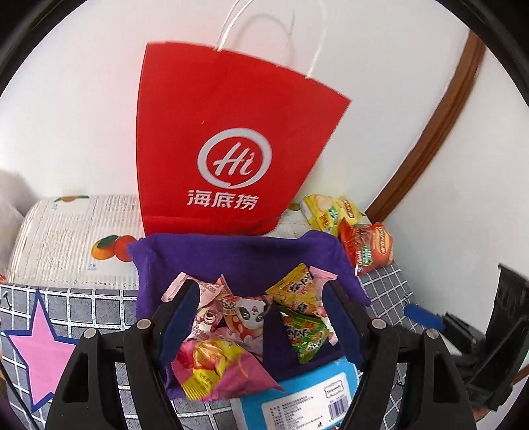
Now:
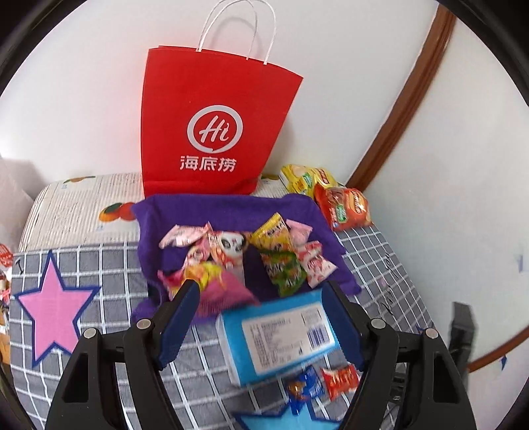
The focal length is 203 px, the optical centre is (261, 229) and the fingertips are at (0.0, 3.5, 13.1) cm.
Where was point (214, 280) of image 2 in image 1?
[232, 366]
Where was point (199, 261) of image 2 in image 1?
[210, 325]
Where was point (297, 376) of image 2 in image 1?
out of view
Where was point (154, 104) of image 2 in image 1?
[155, 120]
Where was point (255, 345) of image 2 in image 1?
[274, 425]
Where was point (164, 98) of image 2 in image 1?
[167, 114]
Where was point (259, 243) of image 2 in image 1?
[279, 297]
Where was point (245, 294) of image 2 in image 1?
[268, 381]
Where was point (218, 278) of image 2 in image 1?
[237, 363]
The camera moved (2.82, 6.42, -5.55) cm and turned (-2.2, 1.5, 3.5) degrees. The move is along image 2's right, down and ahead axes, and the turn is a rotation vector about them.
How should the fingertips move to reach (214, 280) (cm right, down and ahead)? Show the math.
In image 1: (232, 366)
Lens distortion: too large to triangulate
Estimated depth ≈ 21.2 cm
Right of the camera ≈ -5.1 cm
Down from the camera ≈ 5.6 cm
From the fingertips = (right, down, depth) - fingertips = (-5.1, 5.6, 21.2) - (0.0, 3.5, 13.1) = (-5.1, 2.1, 8.1) cm
Between the fingers? no
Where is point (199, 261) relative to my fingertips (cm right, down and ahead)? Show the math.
In image 1: (210, 325)
Lens distortion: too large to triangulate
Estimated depth ≈ 26.4 cm
Right of the camera ≈ -8.4 cm
Down from the camera ≈ 4.3 cm
From the fingertips = (right, down, depth) - fingertips = (-8.4, 4.3, 26.4) - (0.0, 3.5, 13.1) = (-8.4, 0.8, 13.3) cm
Between the fingers? no
